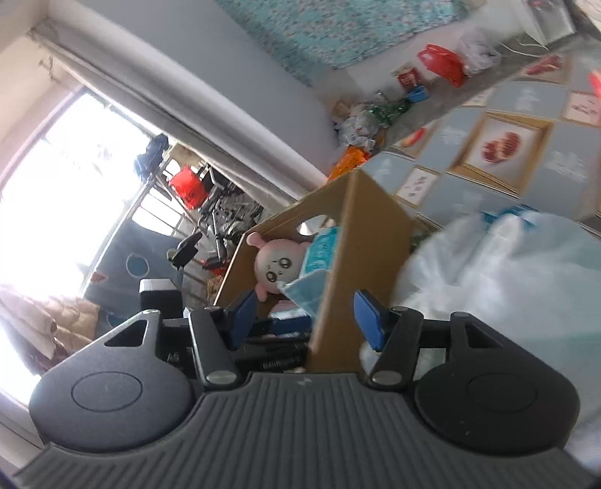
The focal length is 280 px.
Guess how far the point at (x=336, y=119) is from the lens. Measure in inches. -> It's about 73.2 in away.
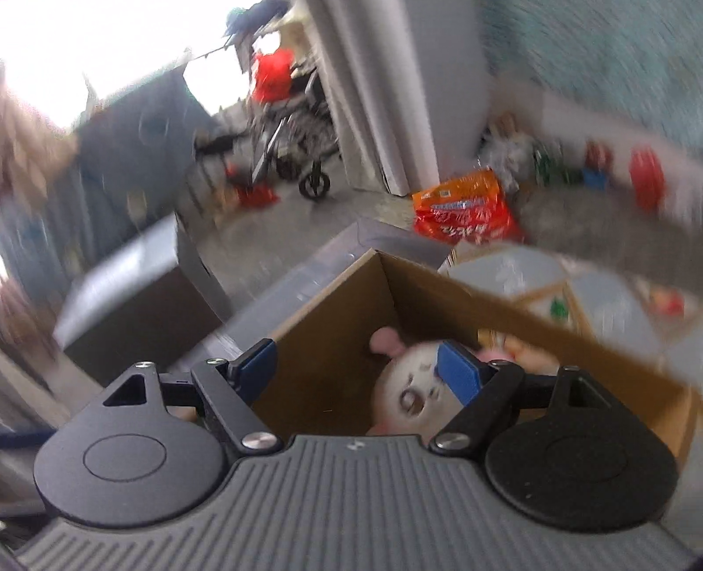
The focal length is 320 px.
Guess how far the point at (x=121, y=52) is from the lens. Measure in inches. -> It's about 59.7 in away.
